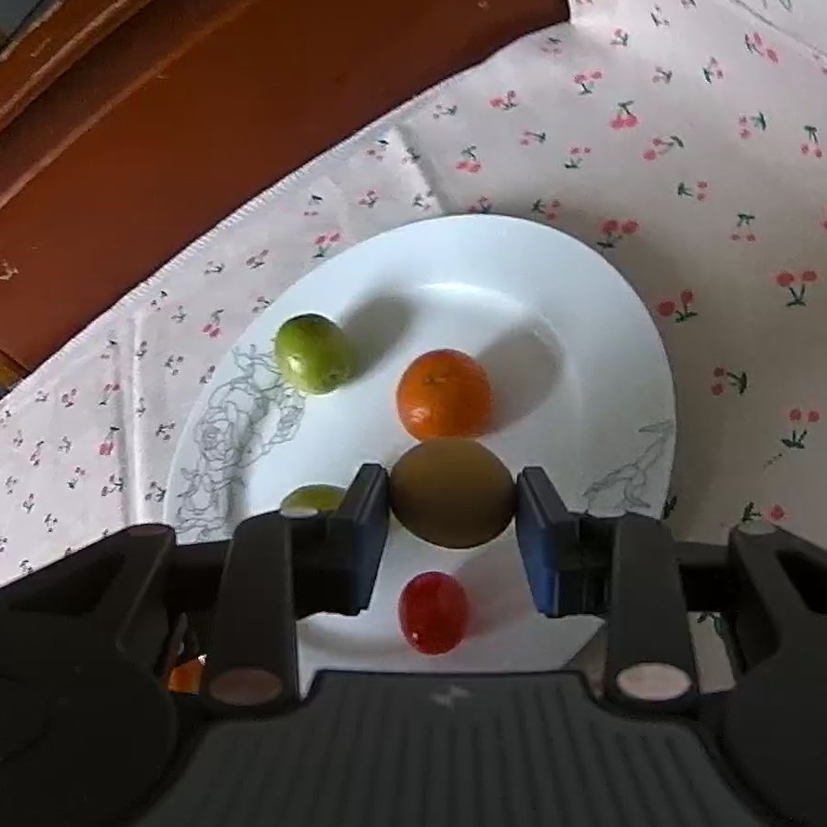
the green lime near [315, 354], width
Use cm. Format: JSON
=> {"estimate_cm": 3.0}
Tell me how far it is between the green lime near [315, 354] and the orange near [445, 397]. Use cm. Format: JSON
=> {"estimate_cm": 6.5}
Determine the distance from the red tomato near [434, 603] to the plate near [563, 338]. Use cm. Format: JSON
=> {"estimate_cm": 10.3}
